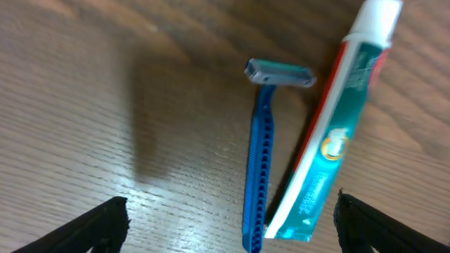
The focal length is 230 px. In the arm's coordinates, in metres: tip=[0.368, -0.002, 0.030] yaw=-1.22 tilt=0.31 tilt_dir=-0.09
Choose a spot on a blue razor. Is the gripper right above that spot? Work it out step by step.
Blue razor: pixel (259, 169)
Spot straight below the gripper: (215, 171)
Error right in the picture: about 0.026 m
Error up in the picture: about 0.003 m
Picture right, in the arm's axes = (cos(yaw), sin(yaw)) = (cos(-1.22), sin(-1.22)) = (0.344, -0.939)
Picture up, in the arm's axes = (-sin(yaw), cos(yaw)) = (0.939, 0.344)
Move = error right * picture right + error up * picture up = 0.026 * (0.344, -0.939) + 0.003 * (0.939, 0.344) = (0.012, -0.023) m
New position = tip + move = (0.368, -0.002) + (0.012, -0.023) = (0.380, -0.025) m
Length of the move = sqrt(0.012^2 + (-0.023)^2) = 0.026 m
Lined up (within 0.02 m)? 0.026 >= 0.02, so no
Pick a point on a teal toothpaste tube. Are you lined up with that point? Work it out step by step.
Teal toothpaste tube: pixel (330, 140)
Spot straight below the gripper: (215, 171)
Error right in the picture: about 0.060 m
Error up in the picture: about 0.022 m
Picture right, in the arm's axes = (cos(yaw), sin(yaw)) = (cos(-1.22), sin(-1.22)) = (0.344, -0.939)
Picture up, in the arm's axes = (-sin(yaw), cos(yaw)) = (0.939, 0.344)
Move = error right * picture right + error up * picture up = 0.060 * (0.344, -0.939) + 0.022 * (0.939, 0.344) = (0.041, -0.049) m
New position = tip + move = (0.368, -0.002) + (0.041, -0.049) = (0.409, -0.051) m
Length of the move = sqrt(0.041^2 + (-0.049)^2) = 0.064 m
Lined up (within 0.02 m)? 0.064 >= 0.02, so no
